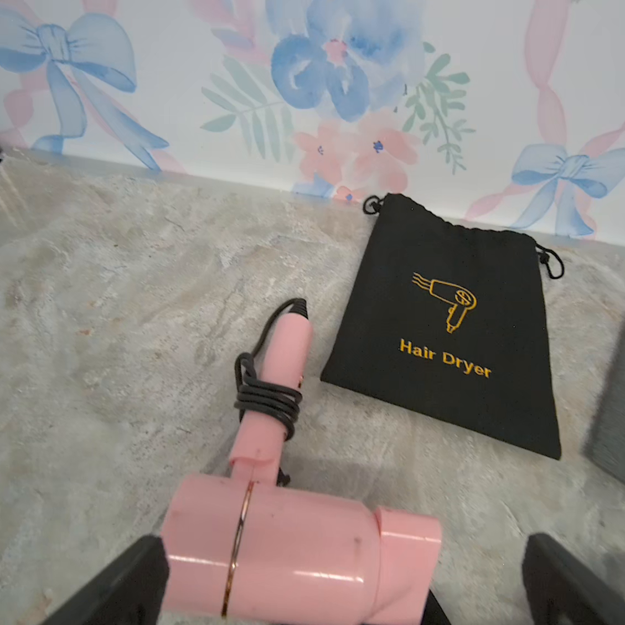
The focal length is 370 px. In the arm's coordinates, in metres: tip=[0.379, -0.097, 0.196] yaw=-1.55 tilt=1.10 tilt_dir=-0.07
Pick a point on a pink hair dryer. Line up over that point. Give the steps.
Pink hair dryer: pixel (274, 554)
Spot straight below the gripper: (305, 587)
Offset right in the picture ≈ -0.018 m
Offset up in the picture ≈ 0.012 m
Picture right, in the arm's axes = (cos(yaw), sin(yaw)) = (cos(-1.55), sin(-1.55)) = (0.021, -1.000)
Picture up, in the arm's axes = (-sin(yaw), cos(yaw)) = (1.000, 0.021)
Move = offset right × picture right + offset up × picture up = -0.018 × (0.021, -1.000) + 0.012 × (1.000, 0.021) = (0.012, 0.018) m
Goal = tip + move = (0.379, -0.097) + (0.012, 0.018) = (0.391, -0.079) m
Length of the move = √(0.012² + 0.018²) = 0.022 m
Lined up to begin with (within 0.02 m)? 0.022 ≥ 0.02, so no
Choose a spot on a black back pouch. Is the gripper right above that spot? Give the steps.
Black back pouch: pixel (440, 347)
Spot straight below the gripper: (305, 587)
Offset right in the picture ≈ 0.121 m
Offset up in the picture ≈ 0.188 m
Picture right, in the arm's axes = (cos(yaw), sin(yaw)) = (cos(-1.55), sin(-1.55)) = (0.021, -1.000)
Picture up, in the arm's axes = (-sin(yaw), cos(yaw)) = (1.000, 0.021)
Move = offset right × picture right + offset up × picture up = 0.121 × (0.021, -1.000) + 0.188 × (1.000, 0.021) = (0.191, -0.117) m
Goal = tip + move = (0.379, -0.097) + (0.191, -0.117) = (0.570, -0.214) m
Length of the move = √(0.191² + (-0.117)²) = 0.224 m
Lined up (within 0.02 m)? 0.224 ≥ 0.02, so no
